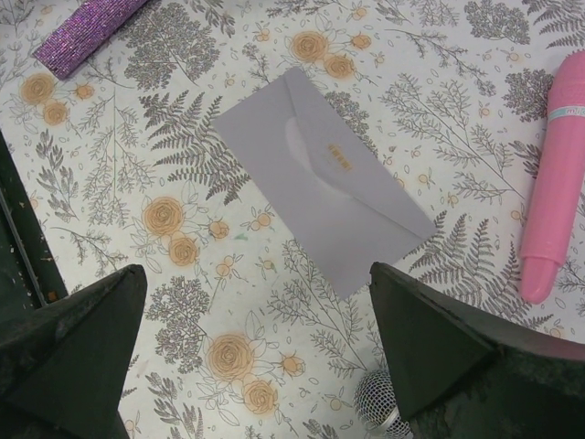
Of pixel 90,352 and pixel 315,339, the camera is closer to pixel 90,352.
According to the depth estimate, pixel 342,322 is 0.351 metres from the camera.
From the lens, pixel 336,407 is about 0.332 metres away.
